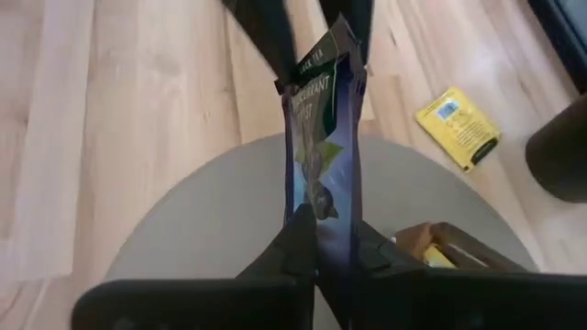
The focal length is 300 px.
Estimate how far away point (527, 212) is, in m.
0.282
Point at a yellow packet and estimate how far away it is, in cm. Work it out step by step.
Location: (451, 119)
Opposite edges: (435, 101), (485, 154)
Size in pixels = sqrt((485 - 435)**2 + (154 - 101)**2) = 73 px
Real size ~ 7.3 cm
Distance from the camera = focal length * real size / size in pixels = 300 * 7.3 / 73 = 30.0 cm
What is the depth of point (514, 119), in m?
0.319
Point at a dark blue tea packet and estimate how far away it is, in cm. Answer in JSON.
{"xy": [323, 94], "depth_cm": 9.4}
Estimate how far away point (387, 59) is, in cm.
32.9
